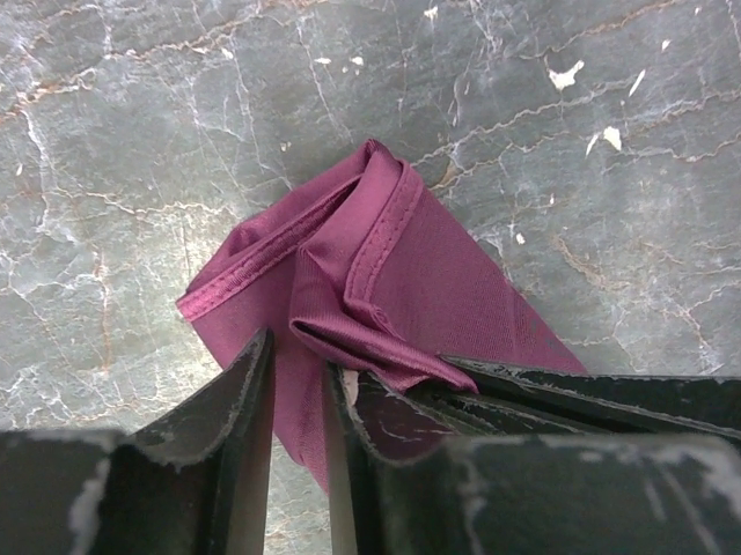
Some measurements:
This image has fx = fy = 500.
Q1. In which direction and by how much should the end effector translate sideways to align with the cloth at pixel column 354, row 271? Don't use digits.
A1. Sixteen millimetres right

